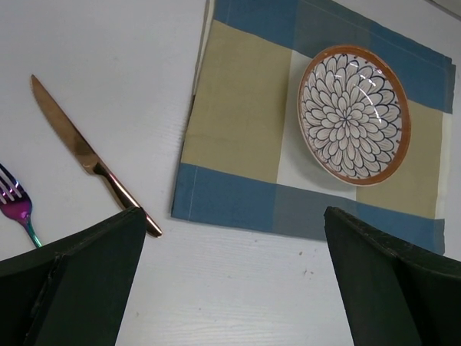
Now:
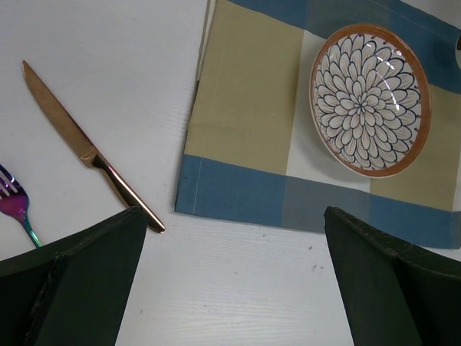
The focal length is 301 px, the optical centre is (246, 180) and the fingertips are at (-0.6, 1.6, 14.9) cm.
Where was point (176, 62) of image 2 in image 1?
[174, 78]
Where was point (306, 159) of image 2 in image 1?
[295, 168]
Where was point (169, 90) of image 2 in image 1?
[166, 104]
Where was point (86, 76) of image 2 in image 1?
[89, 89]
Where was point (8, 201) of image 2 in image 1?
[12, 205]
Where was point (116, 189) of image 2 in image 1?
[116, 195]
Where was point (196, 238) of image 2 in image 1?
[192, 243]
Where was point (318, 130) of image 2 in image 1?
[306, 142]
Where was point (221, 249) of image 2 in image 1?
[215, 254]
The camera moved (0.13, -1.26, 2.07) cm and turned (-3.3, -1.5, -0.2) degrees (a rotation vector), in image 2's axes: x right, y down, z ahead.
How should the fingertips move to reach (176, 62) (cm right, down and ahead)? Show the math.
Match in image 1: (174, 78)
Lens distortion: small
Without the rotation = (174, 78) rotated by (3.3, 1.5, 0.2) degrees = (181, 59)
Disparity in x = 181 - 176 = 5 px, too small to triangulate
Estimated depth: about 34.0 cm
Right of the camera: about -7.9 cm
Down from the camera: about -13.5 cm
From the fingertips = (right, down, depth) - fingertips = (-7.9, -13.5, 34.0) - (-0.6, 1.6, 14.9) = (-7.3, -15.1, 19.1) cm
If I closed now, would that point be between the fingertips? no
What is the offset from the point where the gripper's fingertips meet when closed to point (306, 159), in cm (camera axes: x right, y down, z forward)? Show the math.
Match in image 1: (295, 168)
Lens distortion: small
Without the rotation = (295, 168) rotated by (3.3, 1.5, 0.2) degrees = (303, 151)
Disparity in y = 151 - 159 = -8 px, too small to triangulate
Estimated depth: about 39.2 cm
Right of the camera = (x - centre x) * depth / focal length = (306 - 246) * 39.2 / 301 = 7.8 cm
Down from the camera = (y - centre y) * depth / focal length = (159 - 180) * 39.2 / 301 = -2.7 cm
From the fingertips = (right, down, depth) - fingertips = (7.8, -2.7, 39.2) - (-0.6, 1.6, 14.9) = (8.4, -4.3, 24.3) cm
If I closed now, would that point be between the fingertips? no
